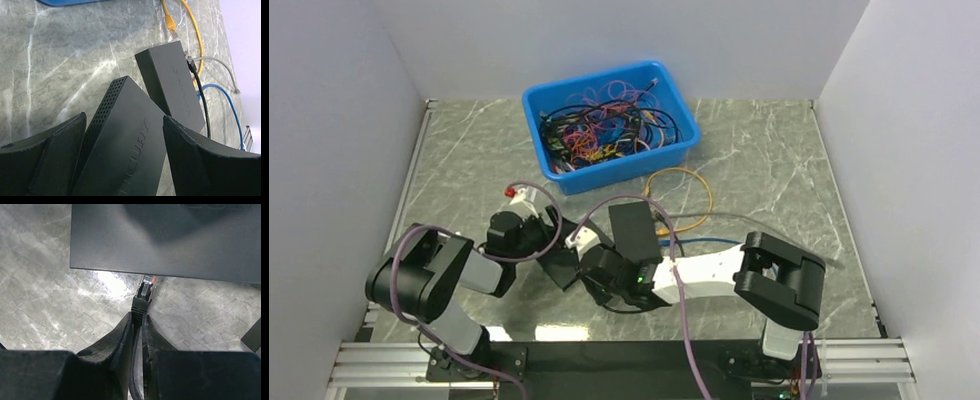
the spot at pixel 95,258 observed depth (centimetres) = 12.8
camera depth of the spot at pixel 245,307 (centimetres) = 14.0
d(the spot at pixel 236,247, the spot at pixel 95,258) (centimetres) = 9.0
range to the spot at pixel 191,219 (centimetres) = 11.4
